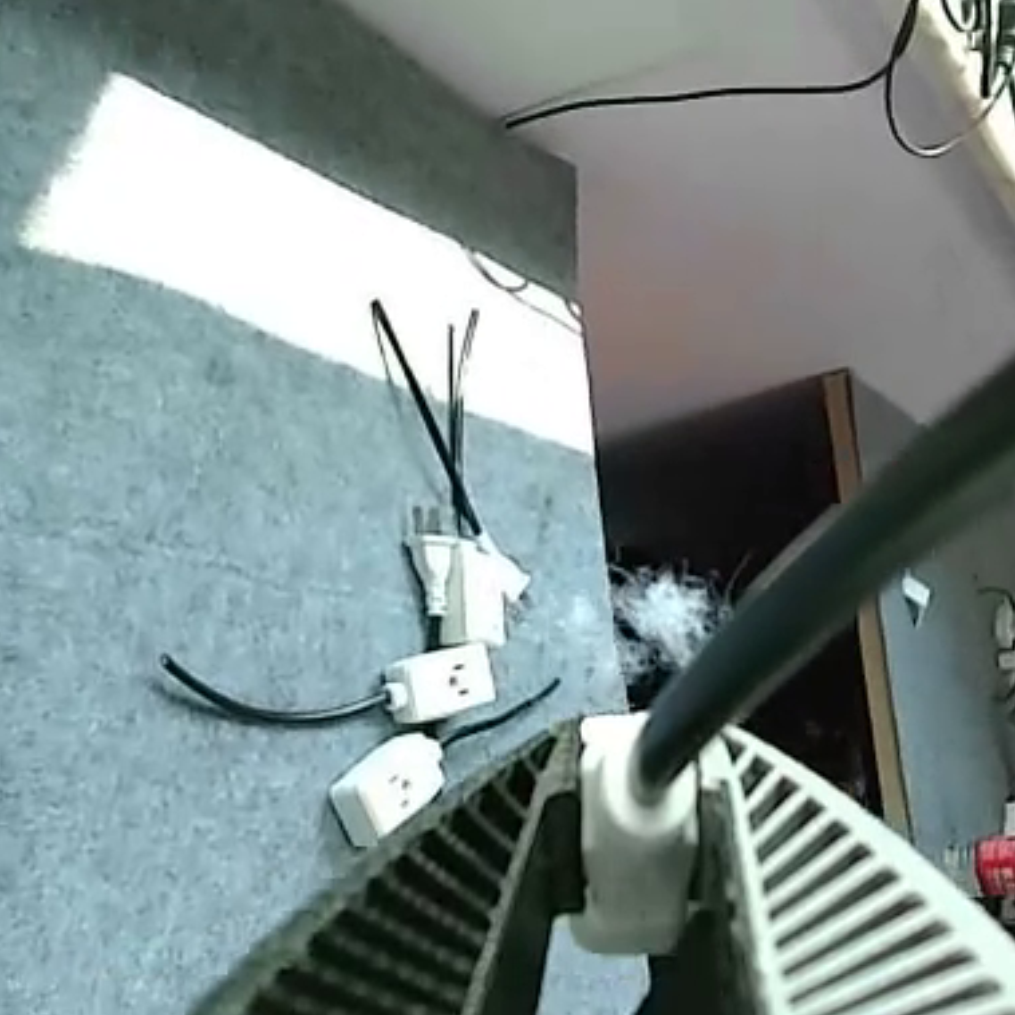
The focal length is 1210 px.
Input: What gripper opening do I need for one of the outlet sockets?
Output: About 31 mm, judging by the image.
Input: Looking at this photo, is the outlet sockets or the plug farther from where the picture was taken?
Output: I'd go with the outlet sockets.
